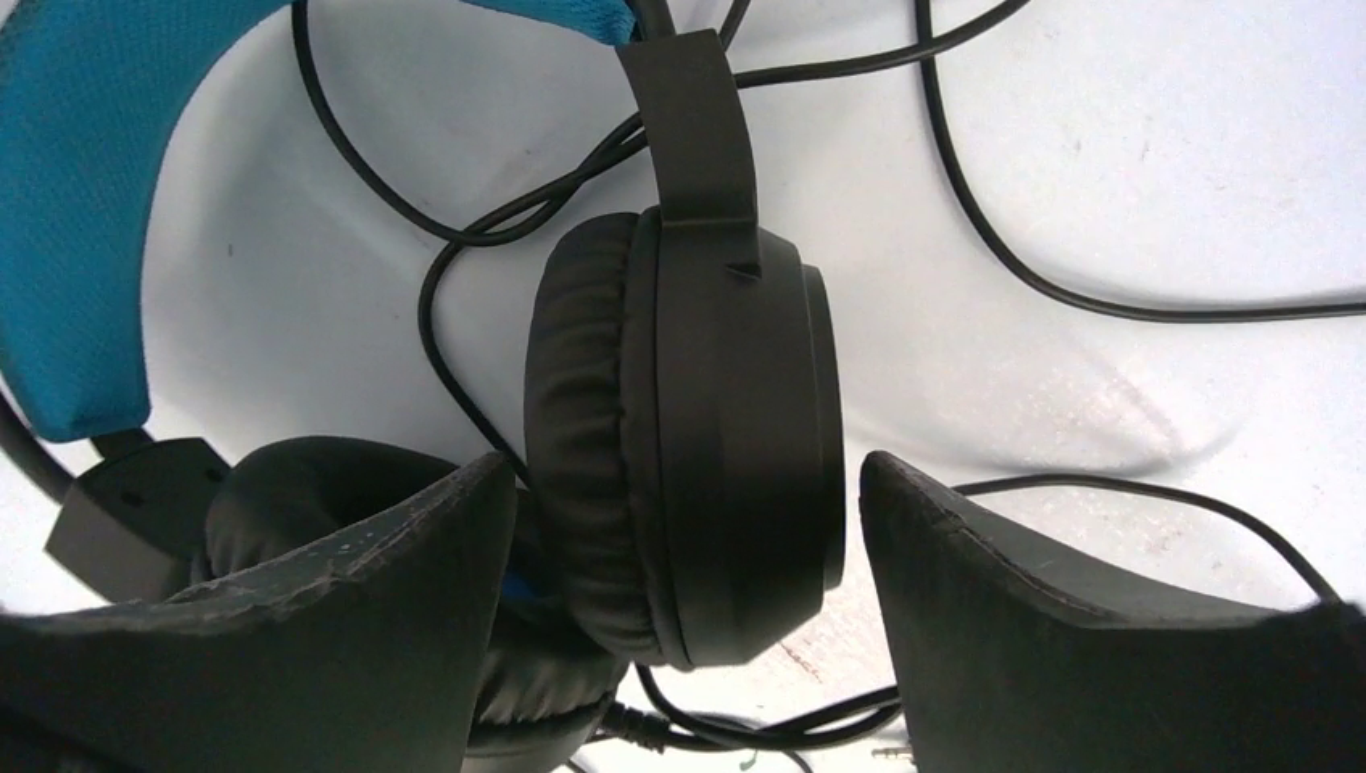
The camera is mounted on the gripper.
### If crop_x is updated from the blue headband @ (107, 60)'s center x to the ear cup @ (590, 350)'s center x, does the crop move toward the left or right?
right

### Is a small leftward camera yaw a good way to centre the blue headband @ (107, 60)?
yes

